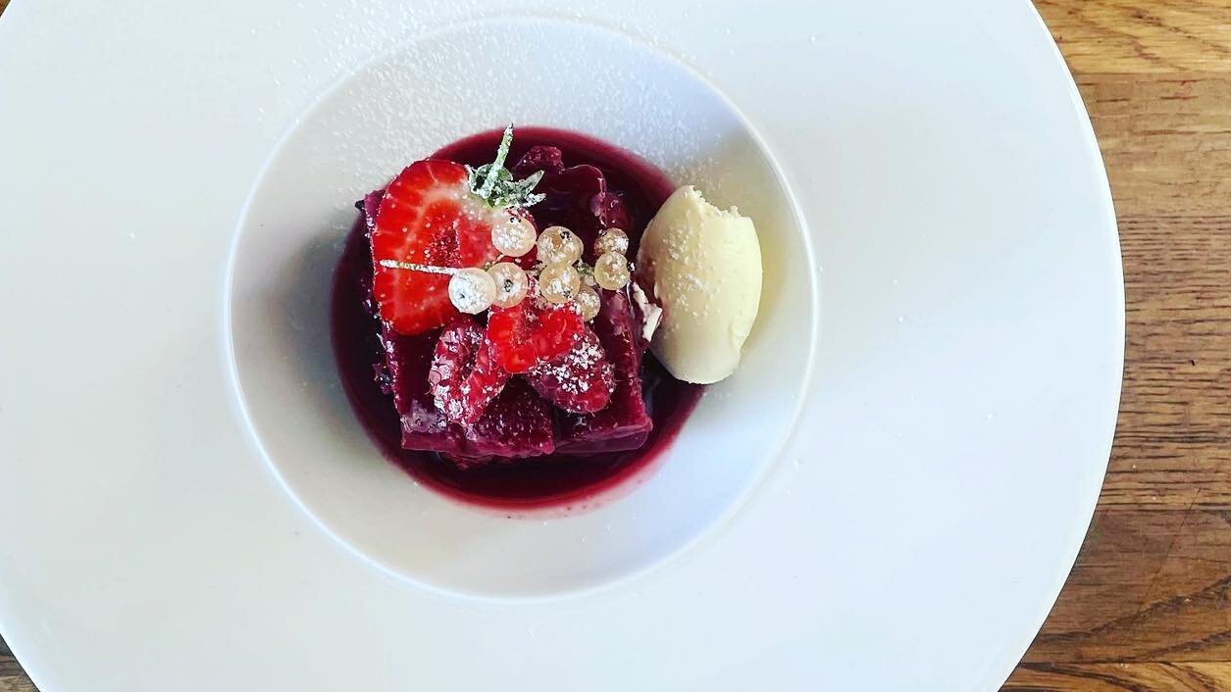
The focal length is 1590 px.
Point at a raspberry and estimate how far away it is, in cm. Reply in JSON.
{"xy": [464, 371], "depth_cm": 37.4}
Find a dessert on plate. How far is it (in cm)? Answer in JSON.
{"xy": [538, 314], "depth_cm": 36.7}
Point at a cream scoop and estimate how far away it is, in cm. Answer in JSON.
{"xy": [700, 284], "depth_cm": 38.6}
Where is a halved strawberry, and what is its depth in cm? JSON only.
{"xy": [426, 239], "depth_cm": 37.0}
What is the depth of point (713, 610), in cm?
37.3
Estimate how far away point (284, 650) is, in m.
0.37
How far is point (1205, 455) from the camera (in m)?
0.42
